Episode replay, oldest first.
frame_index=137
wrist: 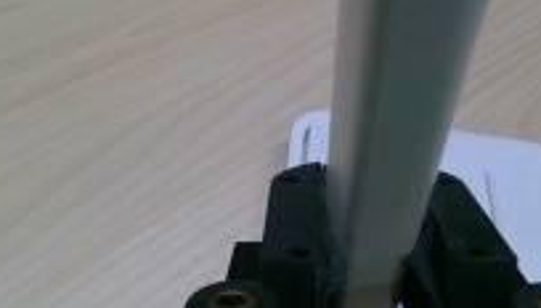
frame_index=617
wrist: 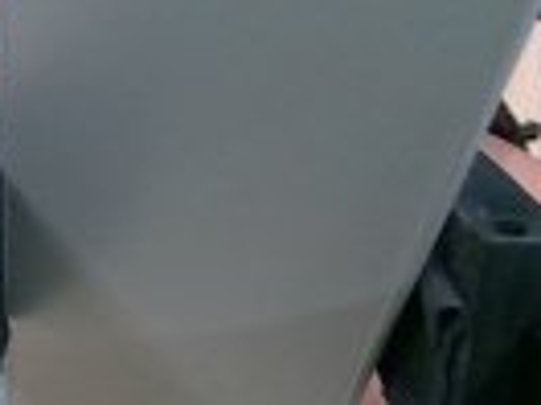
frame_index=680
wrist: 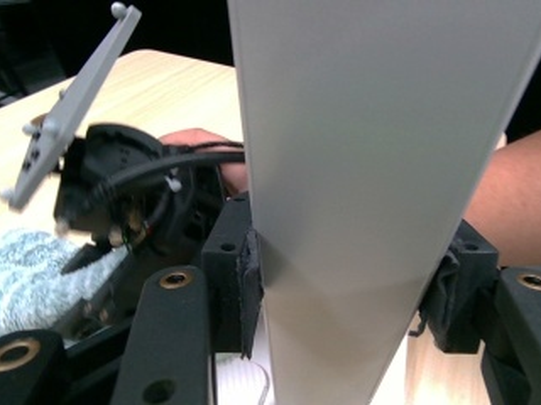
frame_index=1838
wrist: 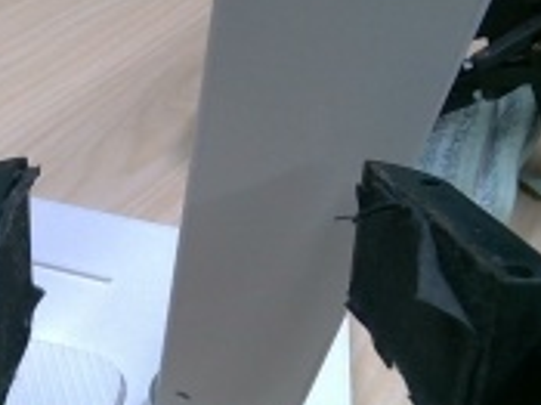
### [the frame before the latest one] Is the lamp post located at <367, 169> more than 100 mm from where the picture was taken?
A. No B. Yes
A

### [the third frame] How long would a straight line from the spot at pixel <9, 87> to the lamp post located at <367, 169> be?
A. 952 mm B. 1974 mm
B

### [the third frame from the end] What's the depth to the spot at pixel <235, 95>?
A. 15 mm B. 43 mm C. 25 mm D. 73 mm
D

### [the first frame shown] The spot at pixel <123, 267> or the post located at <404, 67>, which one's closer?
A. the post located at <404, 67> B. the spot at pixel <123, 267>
A

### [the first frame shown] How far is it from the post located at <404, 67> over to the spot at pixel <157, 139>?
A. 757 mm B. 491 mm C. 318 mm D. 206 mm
D

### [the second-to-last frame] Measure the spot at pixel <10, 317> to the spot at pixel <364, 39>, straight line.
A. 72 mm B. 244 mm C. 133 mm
B

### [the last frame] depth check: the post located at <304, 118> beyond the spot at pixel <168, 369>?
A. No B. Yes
A

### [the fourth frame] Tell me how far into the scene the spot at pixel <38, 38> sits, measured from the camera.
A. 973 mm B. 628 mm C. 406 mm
C

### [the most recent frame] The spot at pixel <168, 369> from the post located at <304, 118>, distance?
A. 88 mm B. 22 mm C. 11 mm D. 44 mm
A

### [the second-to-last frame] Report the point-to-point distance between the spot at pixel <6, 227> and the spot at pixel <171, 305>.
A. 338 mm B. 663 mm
A

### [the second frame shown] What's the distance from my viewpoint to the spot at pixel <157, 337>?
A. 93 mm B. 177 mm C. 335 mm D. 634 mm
A

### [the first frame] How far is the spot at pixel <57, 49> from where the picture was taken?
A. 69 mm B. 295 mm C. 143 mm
B

